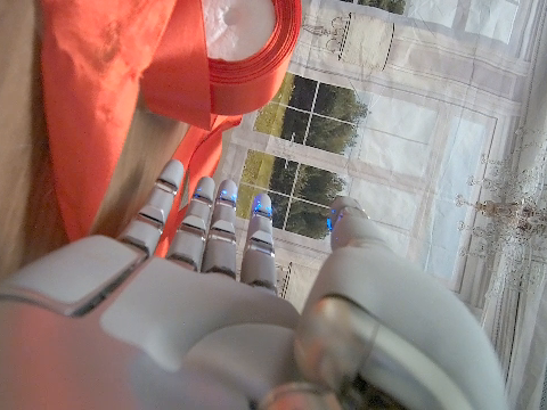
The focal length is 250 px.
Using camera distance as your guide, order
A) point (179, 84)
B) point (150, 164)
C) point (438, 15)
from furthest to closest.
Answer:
1. point (438, 15)
2. point (150, 164)
3. point (179, 84)

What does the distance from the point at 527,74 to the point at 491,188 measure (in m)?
0.265

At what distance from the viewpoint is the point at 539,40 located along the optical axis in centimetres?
69.3

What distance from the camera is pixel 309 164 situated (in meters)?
0.617

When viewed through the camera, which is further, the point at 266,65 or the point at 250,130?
the point at 250,130

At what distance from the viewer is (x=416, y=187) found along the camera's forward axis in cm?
63.9

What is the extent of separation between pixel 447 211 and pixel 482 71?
12.59 inches

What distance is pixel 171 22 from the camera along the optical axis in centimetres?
12.8

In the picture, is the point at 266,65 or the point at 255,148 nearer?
the point at 266,65

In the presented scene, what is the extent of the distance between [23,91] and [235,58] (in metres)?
0.114

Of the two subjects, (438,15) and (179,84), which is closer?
(179,84)

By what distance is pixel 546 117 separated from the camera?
66.7 cm

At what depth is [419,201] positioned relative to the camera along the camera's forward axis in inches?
25.13

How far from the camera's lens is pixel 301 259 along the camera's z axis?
60.0cm

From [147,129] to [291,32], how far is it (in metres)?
0.113

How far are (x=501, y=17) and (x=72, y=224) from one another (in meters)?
0.950

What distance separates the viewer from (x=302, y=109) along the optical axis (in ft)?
2.051

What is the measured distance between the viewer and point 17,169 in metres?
0.082

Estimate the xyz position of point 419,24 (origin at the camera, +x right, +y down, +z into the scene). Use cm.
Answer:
(34.3, -39.7, 66.4)

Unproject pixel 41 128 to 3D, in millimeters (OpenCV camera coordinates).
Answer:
(-90, -27, 89)

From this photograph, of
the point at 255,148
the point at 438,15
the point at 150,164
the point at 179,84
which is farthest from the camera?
the point at 438,15

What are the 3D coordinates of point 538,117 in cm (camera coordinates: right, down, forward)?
(60.7, -18.5, 67.1)

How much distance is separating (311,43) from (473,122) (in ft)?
1.378
